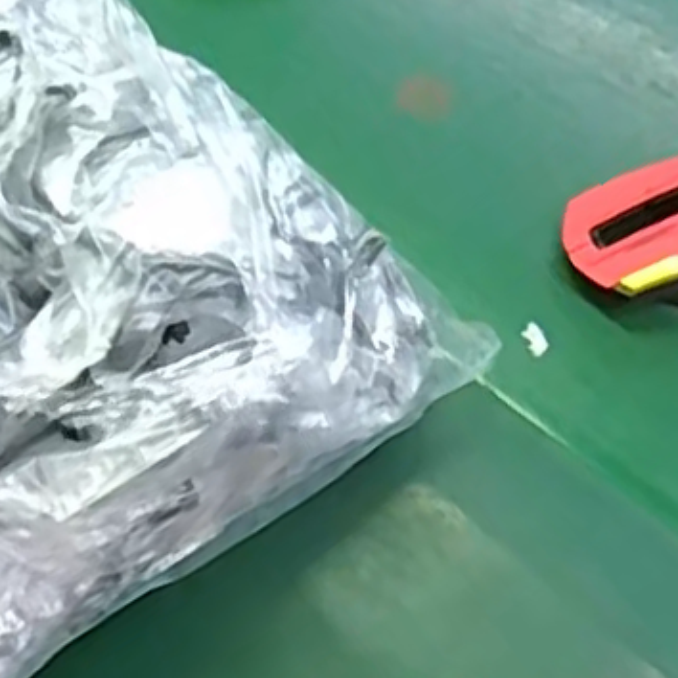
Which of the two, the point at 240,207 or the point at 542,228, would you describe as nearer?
the point at 240,207

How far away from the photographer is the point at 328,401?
390mm

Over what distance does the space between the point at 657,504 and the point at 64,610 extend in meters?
0.23

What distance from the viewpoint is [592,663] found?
1.363 ft

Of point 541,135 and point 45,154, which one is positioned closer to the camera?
point 45,154

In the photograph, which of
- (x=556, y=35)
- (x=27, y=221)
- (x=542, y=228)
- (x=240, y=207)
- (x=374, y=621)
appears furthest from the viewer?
(x=556, y=35)

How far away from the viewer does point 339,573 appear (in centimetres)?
43.6

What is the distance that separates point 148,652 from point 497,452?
0.16 meters

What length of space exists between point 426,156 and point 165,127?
18.3cm

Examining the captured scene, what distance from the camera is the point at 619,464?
454mm

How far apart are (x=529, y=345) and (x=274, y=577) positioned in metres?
0.15

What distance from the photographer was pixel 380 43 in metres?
0.57

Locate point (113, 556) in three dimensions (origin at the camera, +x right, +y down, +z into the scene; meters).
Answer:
(-0.074, 0.071, 0.367)

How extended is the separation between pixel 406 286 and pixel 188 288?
0.09 metres

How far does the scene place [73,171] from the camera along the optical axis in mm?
370

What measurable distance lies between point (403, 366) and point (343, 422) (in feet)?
0.10

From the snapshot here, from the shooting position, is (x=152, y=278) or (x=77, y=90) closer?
(x=152, y=278)

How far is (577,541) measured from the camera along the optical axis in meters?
0.44

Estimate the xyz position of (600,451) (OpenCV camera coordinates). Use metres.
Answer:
(0.106, 0.045, 0.458)

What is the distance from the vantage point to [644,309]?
0.49 m

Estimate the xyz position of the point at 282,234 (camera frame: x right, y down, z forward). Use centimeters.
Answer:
(-2.0, -3.6, 39.1)

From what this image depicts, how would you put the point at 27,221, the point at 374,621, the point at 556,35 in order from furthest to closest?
the point at 556,35
the point at 374,621
the point at 27,221

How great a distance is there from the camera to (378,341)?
40.3 cm
